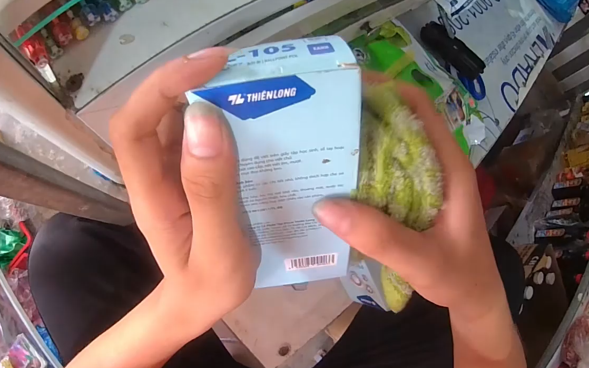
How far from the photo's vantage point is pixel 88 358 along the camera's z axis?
0.197 meters

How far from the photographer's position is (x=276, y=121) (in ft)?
0.402

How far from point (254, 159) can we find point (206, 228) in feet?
0.115

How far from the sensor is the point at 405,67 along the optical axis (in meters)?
0.358

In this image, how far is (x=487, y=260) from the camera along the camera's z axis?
6.57 inches

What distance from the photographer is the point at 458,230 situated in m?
0.153

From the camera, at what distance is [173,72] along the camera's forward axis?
4.00 inches

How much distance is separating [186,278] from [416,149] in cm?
12.2

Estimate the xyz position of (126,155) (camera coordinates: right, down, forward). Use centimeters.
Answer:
(-6.4, -1.2, 11.3)

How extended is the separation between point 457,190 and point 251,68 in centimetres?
11.6

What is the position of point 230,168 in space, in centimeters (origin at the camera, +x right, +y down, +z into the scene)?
(-2.4, -0.6, 12.3)

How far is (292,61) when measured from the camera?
0.111 m

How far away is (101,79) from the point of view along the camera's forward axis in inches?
5.94

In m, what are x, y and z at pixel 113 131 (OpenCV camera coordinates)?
(-0.067, -0.020, 0.107)

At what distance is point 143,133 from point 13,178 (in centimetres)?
7.7

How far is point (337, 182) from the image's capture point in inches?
5.81

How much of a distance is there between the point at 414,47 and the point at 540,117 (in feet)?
5.914
